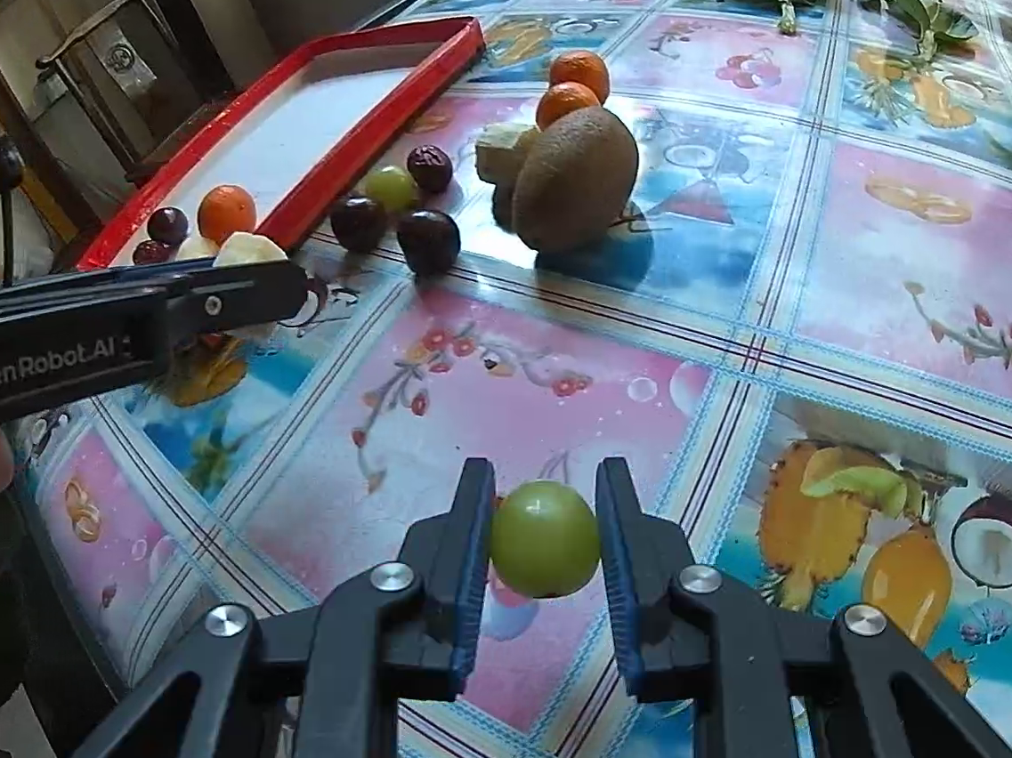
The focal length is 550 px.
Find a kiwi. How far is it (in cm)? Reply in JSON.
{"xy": [574, 184], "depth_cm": 18.8}
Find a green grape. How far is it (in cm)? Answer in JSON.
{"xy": [392, 188], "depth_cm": 24.6}
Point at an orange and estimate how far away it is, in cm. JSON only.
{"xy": [584, 68], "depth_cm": 24.7}
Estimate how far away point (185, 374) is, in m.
0.223
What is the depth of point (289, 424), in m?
0.190
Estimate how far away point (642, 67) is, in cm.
29.9
